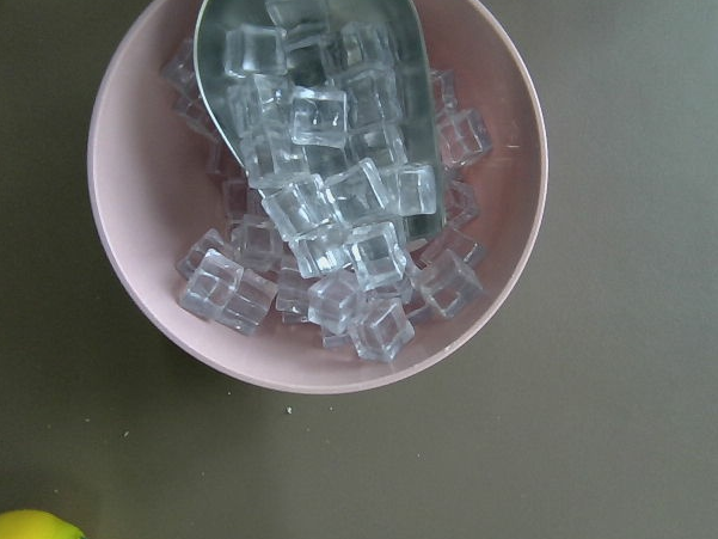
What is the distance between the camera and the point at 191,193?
1.002 feet

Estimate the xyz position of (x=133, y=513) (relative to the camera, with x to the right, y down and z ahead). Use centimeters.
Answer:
(-13.7, 14.8, 33.6)

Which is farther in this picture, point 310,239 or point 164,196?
point 164,196

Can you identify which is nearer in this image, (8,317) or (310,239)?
(310,239)

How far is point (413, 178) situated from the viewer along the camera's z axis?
25.1 cm

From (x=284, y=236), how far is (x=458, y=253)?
0.291 ft

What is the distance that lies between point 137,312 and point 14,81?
0.155 metres

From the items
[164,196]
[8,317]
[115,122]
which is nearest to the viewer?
[115,122]

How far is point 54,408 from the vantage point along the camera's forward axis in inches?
13.11

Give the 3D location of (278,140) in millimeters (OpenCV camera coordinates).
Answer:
(-36, -58, 248)

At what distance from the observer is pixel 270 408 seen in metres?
0.339

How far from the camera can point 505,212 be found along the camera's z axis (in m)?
0.273

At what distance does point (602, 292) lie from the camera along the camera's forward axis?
1.140ft

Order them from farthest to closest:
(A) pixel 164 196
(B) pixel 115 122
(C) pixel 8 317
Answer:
(C) pixel 8 317 → (A) pixel 164 196 → (B) pixel 115 122

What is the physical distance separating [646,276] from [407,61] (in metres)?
0.214

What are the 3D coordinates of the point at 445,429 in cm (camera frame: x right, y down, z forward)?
(5.4, 10.0, 34.5)

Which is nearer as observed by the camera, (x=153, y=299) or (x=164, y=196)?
(x=153, y=299)

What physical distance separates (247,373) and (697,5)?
35.3cm

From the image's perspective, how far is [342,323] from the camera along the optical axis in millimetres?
263

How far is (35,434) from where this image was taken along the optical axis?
333mm

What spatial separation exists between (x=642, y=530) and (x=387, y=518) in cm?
16.4

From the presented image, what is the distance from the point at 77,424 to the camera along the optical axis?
33.4 centimetres

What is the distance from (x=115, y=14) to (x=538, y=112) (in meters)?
0.255
